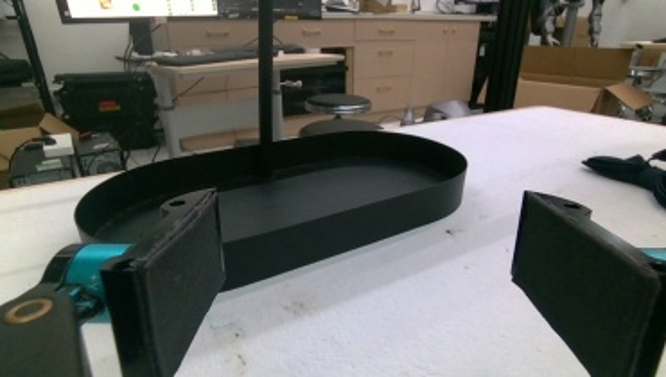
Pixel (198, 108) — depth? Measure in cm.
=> about 183.6cm
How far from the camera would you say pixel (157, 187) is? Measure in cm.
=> about 32.0cm
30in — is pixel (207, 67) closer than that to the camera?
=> nope
